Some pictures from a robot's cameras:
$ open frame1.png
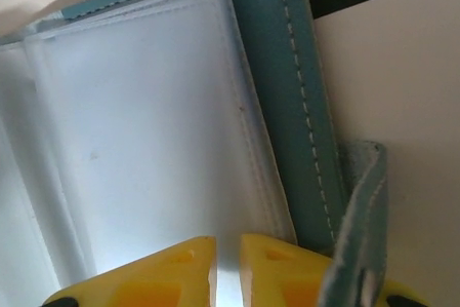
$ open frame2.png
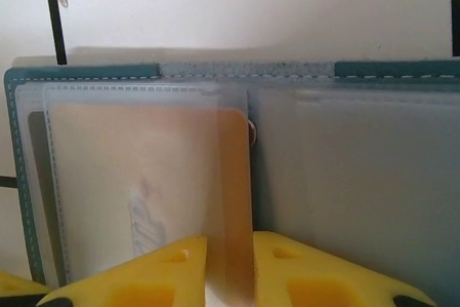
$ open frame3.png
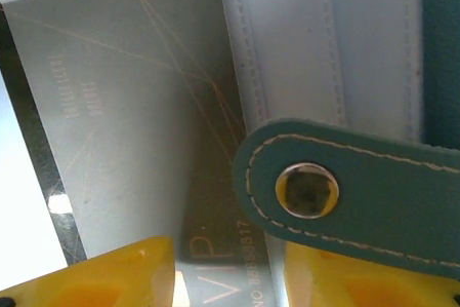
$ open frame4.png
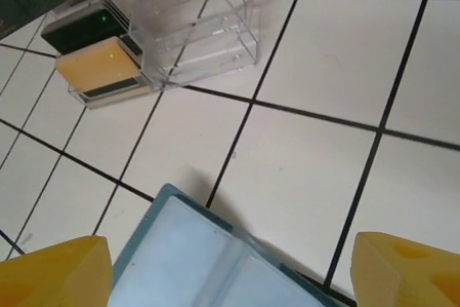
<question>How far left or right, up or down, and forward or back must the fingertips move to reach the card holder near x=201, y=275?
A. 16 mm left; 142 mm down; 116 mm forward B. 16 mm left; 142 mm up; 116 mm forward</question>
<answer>A</answer>
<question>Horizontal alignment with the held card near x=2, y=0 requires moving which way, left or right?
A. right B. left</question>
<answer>B</answer>
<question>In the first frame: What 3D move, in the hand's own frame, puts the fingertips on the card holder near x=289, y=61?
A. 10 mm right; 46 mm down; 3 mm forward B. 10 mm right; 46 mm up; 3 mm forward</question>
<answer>B</answer>
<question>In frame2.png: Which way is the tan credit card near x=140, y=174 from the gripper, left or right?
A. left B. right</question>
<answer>A</answer>
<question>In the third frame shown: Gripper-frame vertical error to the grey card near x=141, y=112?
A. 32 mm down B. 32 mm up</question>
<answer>B</answer>
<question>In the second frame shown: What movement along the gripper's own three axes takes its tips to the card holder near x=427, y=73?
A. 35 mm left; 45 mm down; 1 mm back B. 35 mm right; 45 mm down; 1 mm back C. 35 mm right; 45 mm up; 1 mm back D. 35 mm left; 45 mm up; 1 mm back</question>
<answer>C</answer>
